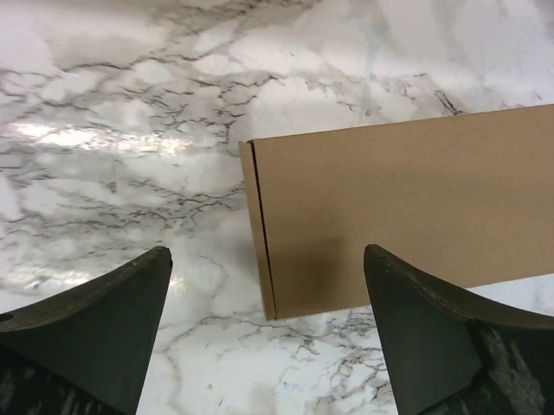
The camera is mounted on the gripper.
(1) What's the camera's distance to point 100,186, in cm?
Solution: About 20.3 centimeters from the camera.
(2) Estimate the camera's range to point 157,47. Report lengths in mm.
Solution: Depth: 199 millimeters.
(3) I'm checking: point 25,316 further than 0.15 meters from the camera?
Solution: no
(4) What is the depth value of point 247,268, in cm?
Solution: Roughly 21.7 centimeters from the viewpoint.
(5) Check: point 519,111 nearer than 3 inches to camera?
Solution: no
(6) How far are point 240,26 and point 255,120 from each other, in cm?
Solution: Looks like 5.7 centimeters.
